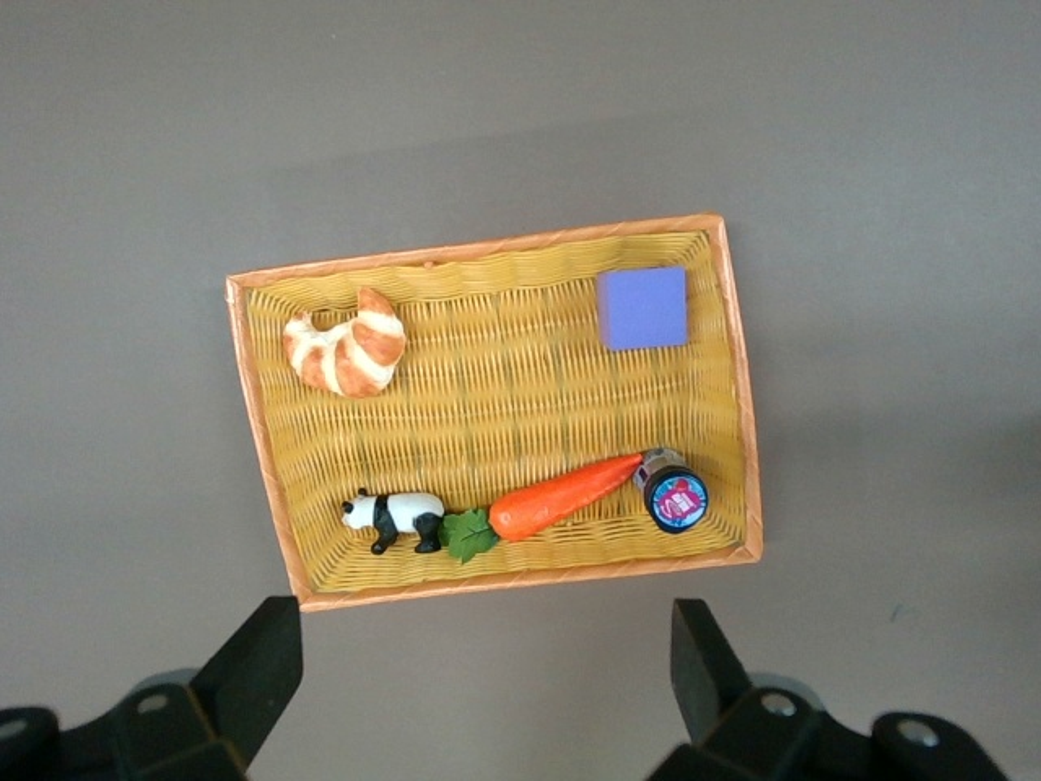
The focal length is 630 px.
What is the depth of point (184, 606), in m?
0.596
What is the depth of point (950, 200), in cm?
54.1
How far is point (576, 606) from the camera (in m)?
0.592
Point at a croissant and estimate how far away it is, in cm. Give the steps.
Pixel: (348, 358)
Opposite edges: (296, 370), (401, 327)
Size in pixels = √((401 - 296)² + (370 - 327)²) = 113 px
True size ≈ 9.5 cm
Distance = focal length · true size / size in pixels = 630 · 9.5 / 113 = 53.0 cm
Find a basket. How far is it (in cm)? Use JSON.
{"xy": [508, 397], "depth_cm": 56.1}
